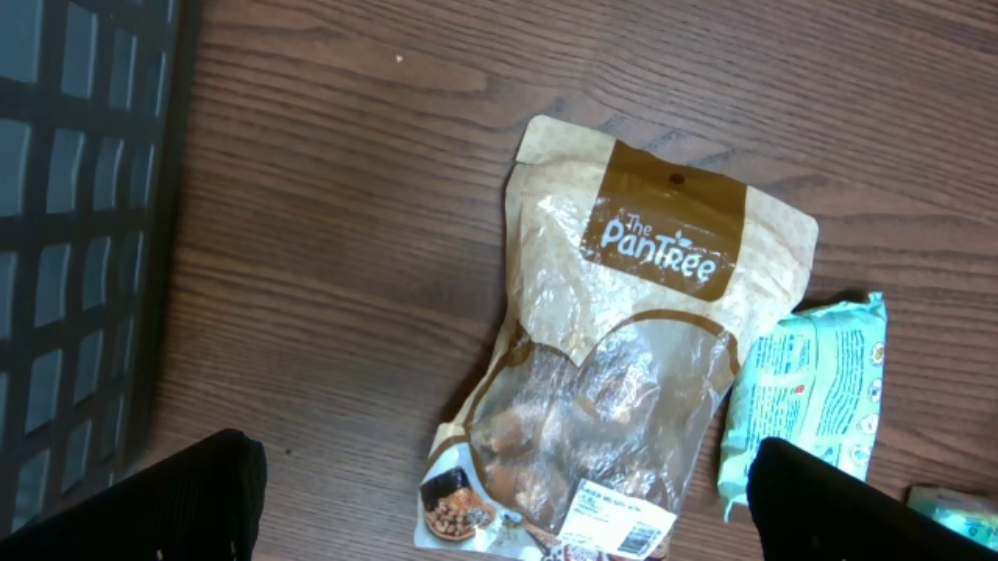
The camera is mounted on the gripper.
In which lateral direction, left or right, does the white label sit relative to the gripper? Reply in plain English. I'm going with right.
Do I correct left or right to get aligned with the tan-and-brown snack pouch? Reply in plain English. Right, I think.
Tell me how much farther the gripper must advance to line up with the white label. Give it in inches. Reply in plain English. 3.9 in or so.
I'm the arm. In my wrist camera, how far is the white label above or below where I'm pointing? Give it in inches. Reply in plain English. 5.7 in down.
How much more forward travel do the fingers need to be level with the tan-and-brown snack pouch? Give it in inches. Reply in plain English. 5.6 in.
